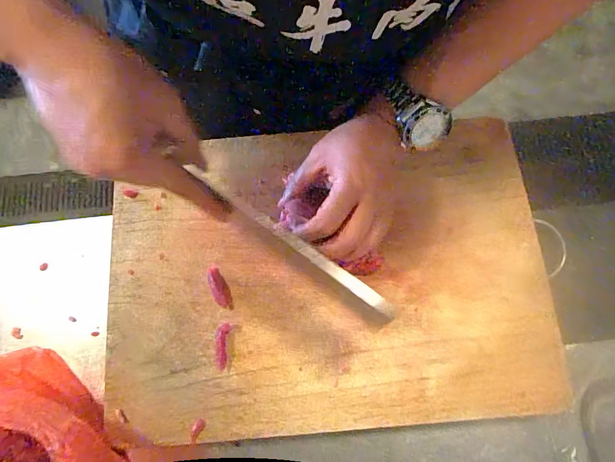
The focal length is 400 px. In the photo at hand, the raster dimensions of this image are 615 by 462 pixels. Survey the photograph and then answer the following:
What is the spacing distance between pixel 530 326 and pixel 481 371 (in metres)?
0.056

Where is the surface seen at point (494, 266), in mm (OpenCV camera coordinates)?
(167, 31, 361)

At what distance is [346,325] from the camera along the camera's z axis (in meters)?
0.360

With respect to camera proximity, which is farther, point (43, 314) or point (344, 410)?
point (43, 314)

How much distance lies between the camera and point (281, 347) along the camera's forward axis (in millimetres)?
358

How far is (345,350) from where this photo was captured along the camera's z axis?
13.87 inches

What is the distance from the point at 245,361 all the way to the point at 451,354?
6.95 inches

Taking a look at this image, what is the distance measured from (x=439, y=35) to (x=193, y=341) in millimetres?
319

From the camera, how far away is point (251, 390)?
1.136 ft

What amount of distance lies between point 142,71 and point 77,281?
25.3 centimetres

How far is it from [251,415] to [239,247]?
14.8 centimetres

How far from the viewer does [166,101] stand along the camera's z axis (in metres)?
0.265

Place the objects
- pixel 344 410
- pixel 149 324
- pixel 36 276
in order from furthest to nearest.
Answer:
1. pixel 36 276
2. pixel 149 324
3. pixel 344 410

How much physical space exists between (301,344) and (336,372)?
0.125ft

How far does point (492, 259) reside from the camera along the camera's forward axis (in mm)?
363

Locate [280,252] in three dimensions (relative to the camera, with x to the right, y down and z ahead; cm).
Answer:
(-2.6, 2.1, 38.8)

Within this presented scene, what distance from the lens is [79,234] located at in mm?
422

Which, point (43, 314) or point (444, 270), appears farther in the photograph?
point (43, 314)

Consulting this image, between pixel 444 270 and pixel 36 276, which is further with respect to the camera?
pixel 36 276

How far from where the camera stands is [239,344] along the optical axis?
0.359m

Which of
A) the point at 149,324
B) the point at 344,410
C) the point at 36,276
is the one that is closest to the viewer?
the point at 344,410

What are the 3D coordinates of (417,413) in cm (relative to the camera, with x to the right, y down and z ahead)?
(9.0, 14.9, 33.0)

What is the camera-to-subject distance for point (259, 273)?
1.251ft
